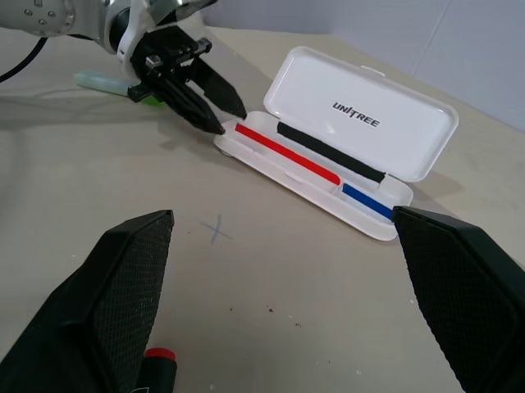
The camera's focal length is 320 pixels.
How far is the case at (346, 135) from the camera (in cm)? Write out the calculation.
Actual size ≈ 18.0 cm
Edge pixels: (267, 92), (422, 178)
Apparent size = √((422 − 267)² + (178 − 92)²) = 177 px
Depth = focal length × actual size ÷ apparent size = 320 × 18.0 ÷ 177 = 32.5 cm
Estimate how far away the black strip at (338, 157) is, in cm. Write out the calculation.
Actual size ≈ 11.9 cm
Edge pixels: (278, 127), (382, 179)
Apparent size = √((382 − 278)² + (179 − 127)²) = 116 px
Depth = focal length × actual size ÷ apparent size = 320 × 11.9 ÷ 116 = 32.8 cm
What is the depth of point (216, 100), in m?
0.327
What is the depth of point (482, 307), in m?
0.062
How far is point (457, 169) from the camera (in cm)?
42.8
